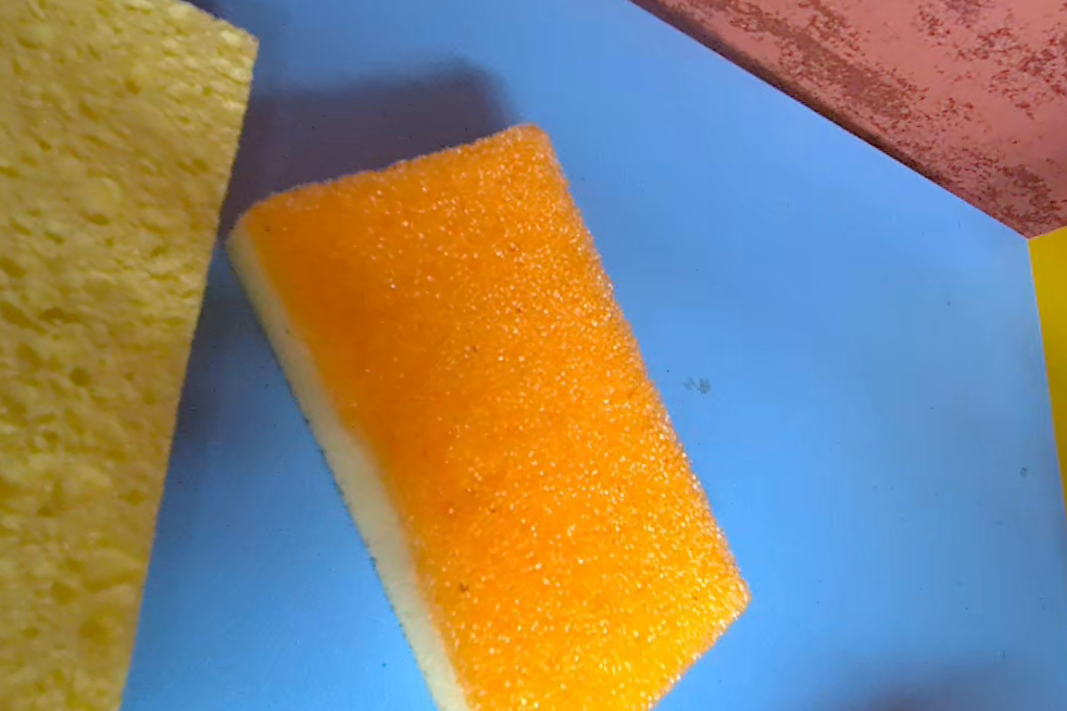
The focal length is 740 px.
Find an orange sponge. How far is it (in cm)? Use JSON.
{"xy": [427, 287], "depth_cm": 14.2}
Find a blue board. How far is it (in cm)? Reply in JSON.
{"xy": [832, 310], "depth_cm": 24.8}
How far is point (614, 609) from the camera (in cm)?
15.0
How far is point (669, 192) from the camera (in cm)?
21.3
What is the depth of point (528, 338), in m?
0.152
